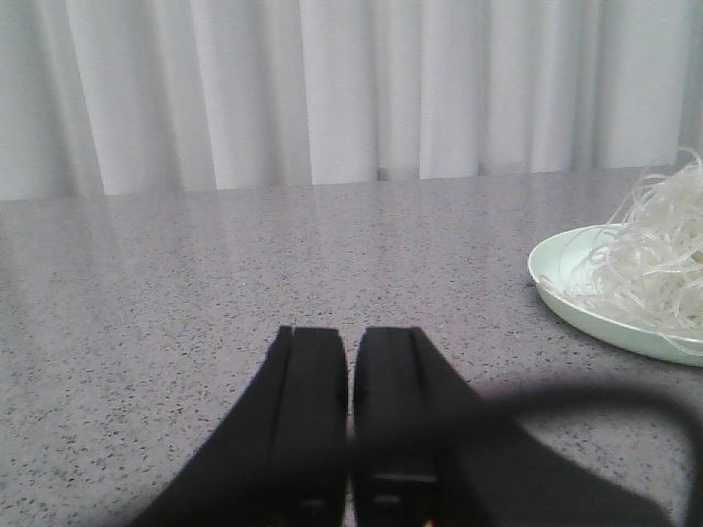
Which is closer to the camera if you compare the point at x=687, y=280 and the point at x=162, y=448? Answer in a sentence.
The point at x=162, y=448 is the nearer one.

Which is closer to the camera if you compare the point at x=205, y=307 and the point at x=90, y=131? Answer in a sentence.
The point at x=205, y=307 is the nearer one.

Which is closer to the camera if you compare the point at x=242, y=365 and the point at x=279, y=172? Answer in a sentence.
The point at x=242, y=365 is the nearer one.

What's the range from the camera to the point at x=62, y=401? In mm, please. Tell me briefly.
Approximately 291 millimeters.

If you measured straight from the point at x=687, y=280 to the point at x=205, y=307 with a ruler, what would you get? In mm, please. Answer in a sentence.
My estimate is 301 millimeters.

